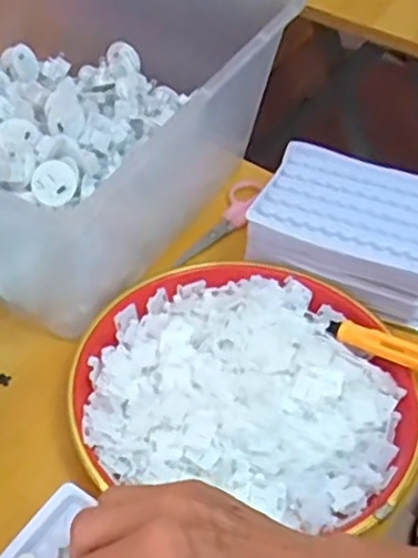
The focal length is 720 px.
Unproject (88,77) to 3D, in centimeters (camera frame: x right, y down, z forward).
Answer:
(-11.1, -18.1, 66.7)

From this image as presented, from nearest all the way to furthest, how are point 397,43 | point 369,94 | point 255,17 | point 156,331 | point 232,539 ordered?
point 232,539, point 156,331, point 255,17, point 397,43, point 369,94

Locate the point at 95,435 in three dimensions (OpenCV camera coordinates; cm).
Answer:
(-6.9, 9.5, 42.5)

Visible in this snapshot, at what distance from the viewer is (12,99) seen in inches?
23.80

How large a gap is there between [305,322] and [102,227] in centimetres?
15.9

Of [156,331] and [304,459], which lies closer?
[304,459]

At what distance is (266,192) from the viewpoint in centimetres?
53.9

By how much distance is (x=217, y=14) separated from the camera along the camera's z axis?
2.005 ft

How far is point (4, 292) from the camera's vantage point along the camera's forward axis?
51.1cm

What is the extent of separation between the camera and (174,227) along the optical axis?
0.555 metres

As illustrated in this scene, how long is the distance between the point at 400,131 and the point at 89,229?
0.894m

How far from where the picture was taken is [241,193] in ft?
2.029

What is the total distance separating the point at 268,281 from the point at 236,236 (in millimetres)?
74

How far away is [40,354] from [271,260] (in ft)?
0.595

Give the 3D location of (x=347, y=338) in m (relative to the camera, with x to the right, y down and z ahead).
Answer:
(0.093, 0.042, 0.498)

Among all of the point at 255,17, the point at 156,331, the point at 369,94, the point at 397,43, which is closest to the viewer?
the point at 156,331

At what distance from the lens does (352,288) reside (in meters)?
0.528

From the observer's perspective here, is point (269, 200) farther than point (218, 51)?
No

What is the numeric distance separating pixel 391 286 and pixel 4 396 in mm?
275

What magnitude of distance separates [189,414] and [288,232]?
0.158 meters

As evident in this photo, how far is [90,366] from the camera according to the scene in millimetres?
466

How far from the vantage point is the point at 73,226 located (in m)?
0.513
